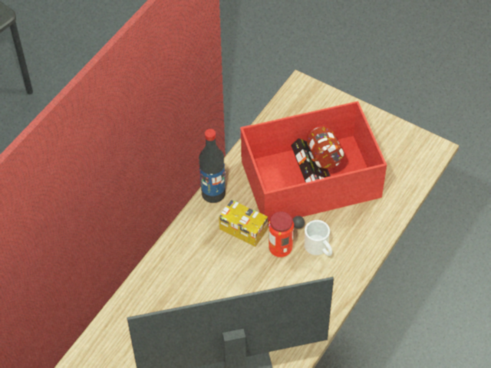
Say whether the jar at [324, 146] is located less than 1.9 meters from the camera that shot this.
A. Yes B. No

B.

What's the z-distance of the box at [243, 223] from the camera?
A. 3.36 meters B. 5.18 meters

A.

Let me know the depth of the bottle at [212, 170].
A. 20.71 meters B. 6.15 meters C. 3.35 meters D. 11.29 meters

C.

